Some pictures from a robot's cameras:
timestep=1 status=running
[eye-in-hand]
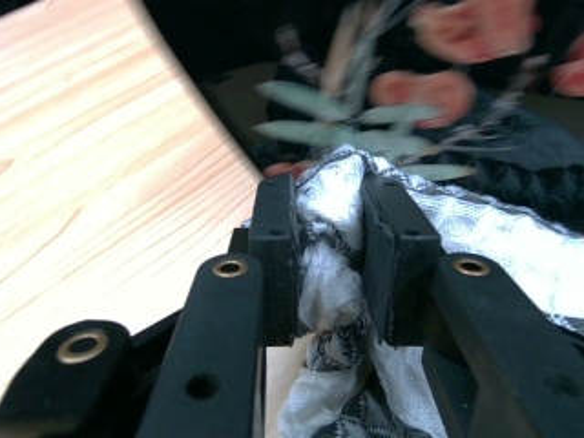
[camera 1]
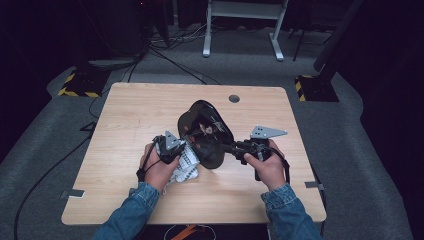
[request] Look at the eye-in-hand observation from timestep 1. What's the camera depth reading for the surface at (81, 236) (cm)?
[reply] 17.4cm.
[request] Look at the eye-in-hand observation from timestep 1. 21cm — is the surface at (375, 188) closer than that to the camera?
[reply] Yes.
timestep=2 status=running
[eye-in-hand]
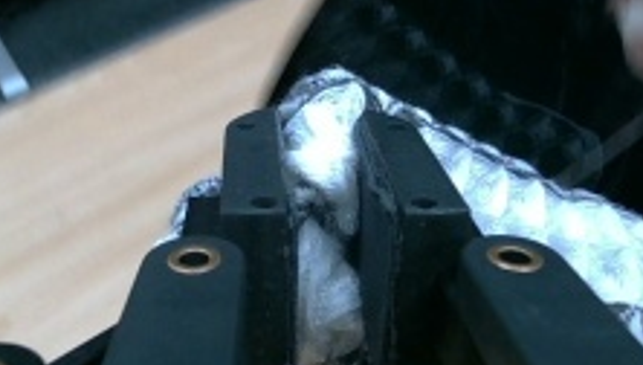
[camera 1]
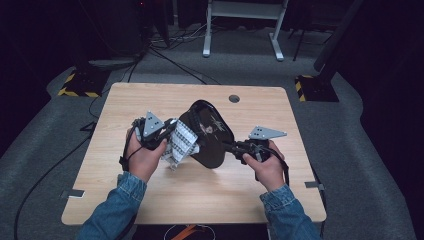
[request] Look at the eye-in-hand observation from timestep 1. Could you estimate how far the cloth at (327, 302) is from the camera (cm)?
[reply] 9.0cm.
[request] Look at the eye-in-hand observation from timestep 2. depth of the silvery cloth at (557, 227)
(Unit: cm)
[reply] 10.3cm.
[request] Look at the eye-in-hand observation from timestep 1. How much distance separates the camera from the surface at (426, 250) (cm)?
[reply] 7.4cm.
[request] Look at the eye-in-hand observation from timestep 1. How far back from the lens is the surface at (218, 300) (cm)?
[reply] 6.4cm.
